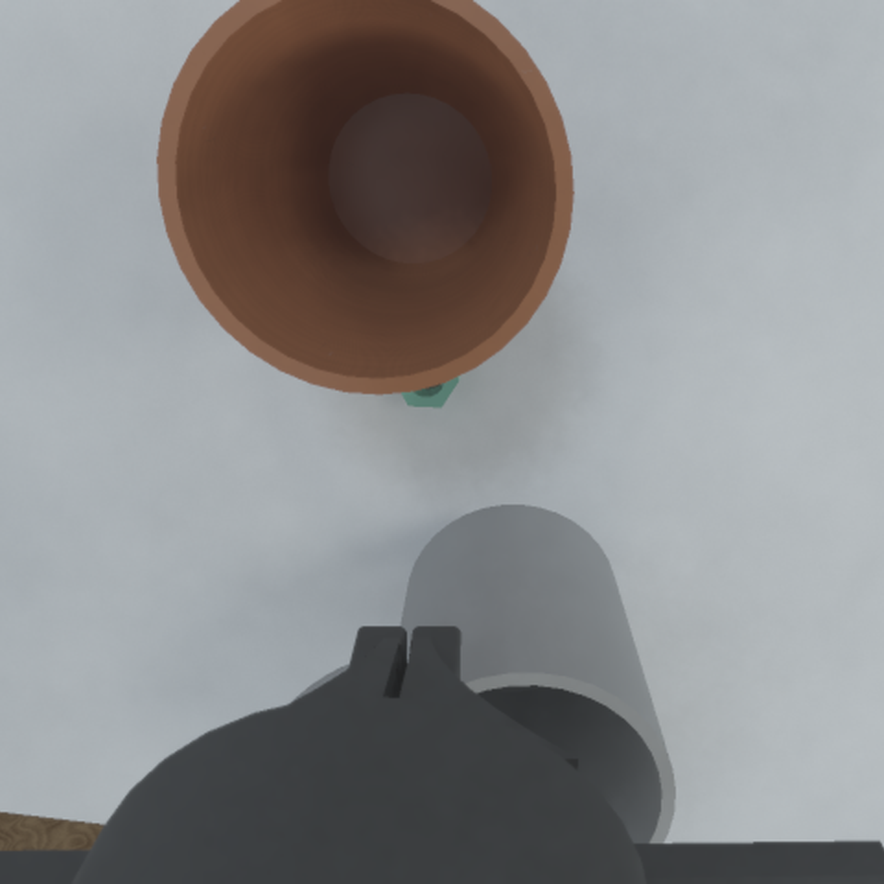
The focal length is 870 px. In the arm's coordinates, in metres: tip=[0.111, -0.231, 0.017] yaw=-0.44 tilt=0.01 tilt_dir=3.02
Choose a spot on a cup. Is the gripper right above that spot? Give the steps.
Cup: pixel (365, 186)
Spot straight below the gripper: (442, 438)
Offset right in the image ≈ -0.019 m
Offset up in the image ≈ 0.069 m
Image right, in the arm's axes = (cos(yaw), sin(yaw)) = (cos(-0.44), sin(-0.44)) = (0.905, -0.426)
Image up, in the arm's axes = (-sin(yaw), cos(yaw)) = (0.426, 0.905)
Move = offset right × image right + offset up × image up = -0.019 × (0.905, -0.426) + 0.069 × (0.426, 0.905) = (0.012, 0.071) m
Goal = tip + move = (0.111, -0.231) + (0.012, 0.071) = (0.123, -0.160) m
Distance to move = √(0.012² + 0.071²) = 0.072 m
Lined up (within 0.02 m)? 0.072 ≥ 0.02, so no
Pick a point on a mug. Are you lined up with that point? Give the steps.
Mug: pixel (549, 634)
Spot straight below the gripper: (442, 438)
Offset right in the image ≈ 0.027 m
Offset up in the image ≈ -0.022 m
Image right, in the arm's axes = (cos(yaw), sin(yaw)) = (cos(-0.44), sin(-0.44)) = (0.905, -0.426)
Image up, in the arm's axes = (-sin(yaw), cos(yaw)) = (0.426, 0.905)
Move = offset right × image right + offset up × image up = 0.027 × (0.905, -0.426) + (-0.022) × (0.426, 0.905) = (0.015, -0.031) m
Goal = tip + move = (0.111, -0.231) + (0.015, -0.031) = (0.126, -0.262) m
Distance to move = √(0.015² + (-0.031)²) = 0.034 m
Lined up (within 0.02 m)? 0.034 ≥ 0.02, so no
